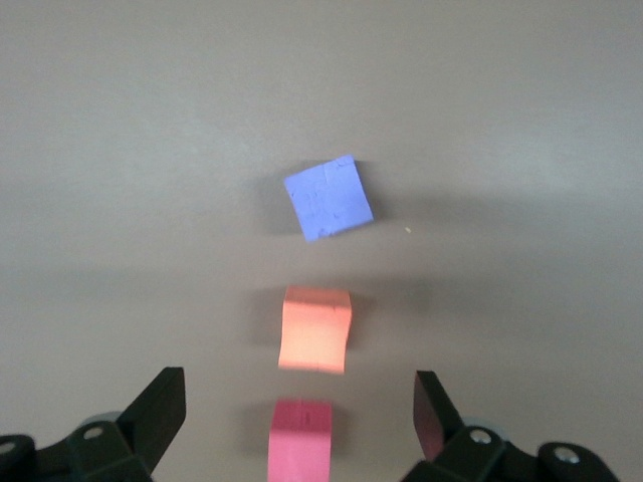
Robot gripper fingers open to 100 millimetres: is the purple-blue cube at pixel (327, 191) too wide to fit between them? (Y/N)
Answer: N
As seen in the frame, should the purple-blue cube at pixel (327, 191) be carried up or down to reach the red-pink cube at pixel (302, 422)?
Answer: down
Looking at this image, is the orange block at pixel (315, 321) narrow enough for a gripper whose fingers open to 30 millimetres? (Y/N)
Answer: N
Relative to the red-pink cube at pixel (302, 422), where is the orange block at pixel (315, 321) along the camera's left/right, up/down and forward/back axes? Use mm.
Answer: right by 14, then up by 107, then back by 30
